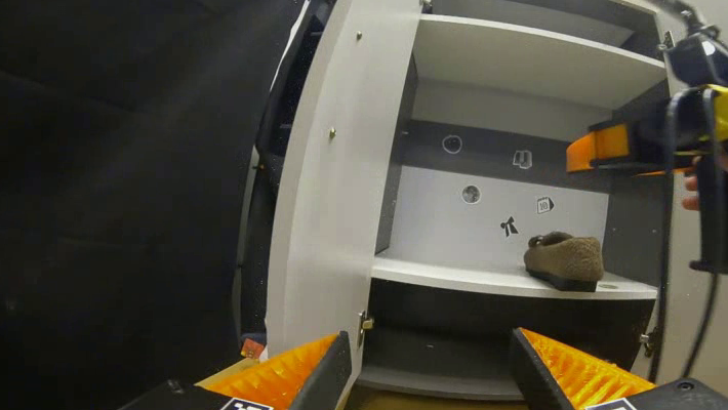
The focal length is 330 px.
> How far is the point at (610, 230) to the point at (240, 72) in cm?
approximately 121 centimetres
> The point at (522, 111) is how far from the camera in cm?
approximately 63 centimetres
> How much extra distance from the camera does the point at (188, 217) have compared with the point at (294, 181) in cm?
approximately 71 centimetres
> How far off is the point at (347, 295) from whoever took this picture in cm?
approximately 34 centimetres
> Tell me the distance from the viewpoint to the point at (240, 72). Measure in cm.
approximately 99 centimetres
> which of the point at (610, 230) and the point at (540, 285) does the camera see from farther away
the point at (610, 230)
